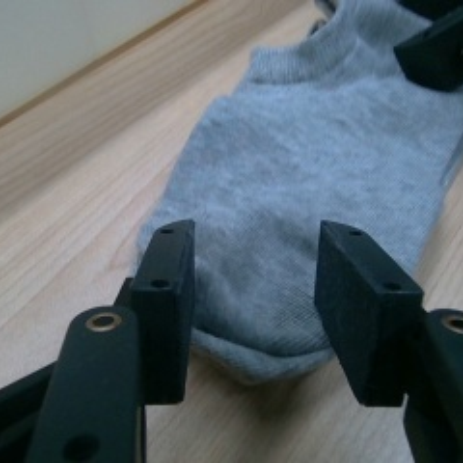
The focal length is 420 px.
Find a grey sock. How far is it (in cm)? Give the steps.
Pixel: (330, 141)
Edge pixels: (213, 106), (412, 267)
Apparent span = sqrt((412 - 213)**2 + (267 - 106)**2) = 256 px
Real span ~ 7.9 cm
Distance from the camera = focal length * real span / apparent span = 420 * 7.9 / 256 = 13.0 cm
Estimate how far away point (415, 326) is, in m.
0.07
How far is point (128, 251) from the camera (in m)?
0.13
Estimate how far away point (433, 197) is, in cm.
13.1
